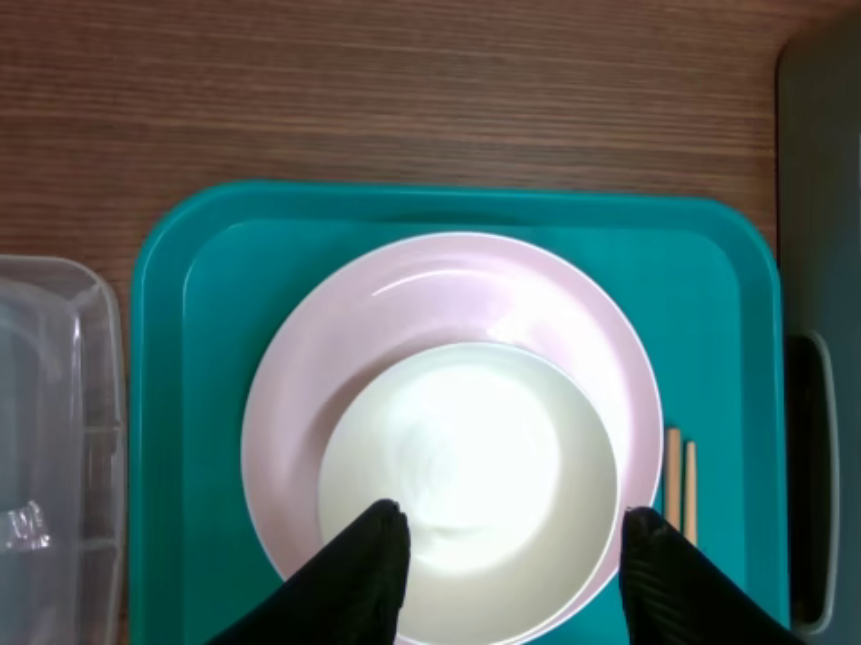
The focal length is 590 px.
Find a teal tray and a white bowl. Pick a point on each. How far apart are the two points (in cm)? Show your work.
Teal tray: at (257, 239), depth ≈ 25.8 cm
White bowl: at (472, 439), depth ≈ 27.2 cm
Offset across the image ≈ 13.2 cm
Depth offset = 27.2 − 25.8 = 1.4 cm
Total distance = √(offset across the image² + depth offset²) = √(13.2² + 1.4²) = 13.3 cm
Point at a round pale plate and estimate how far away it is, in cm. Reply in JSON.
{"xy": [449, 287], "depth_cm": 26.7}
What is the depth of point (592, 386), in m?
0.284
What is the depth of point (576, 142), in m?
0.297
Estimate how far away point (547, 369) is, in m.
0.272
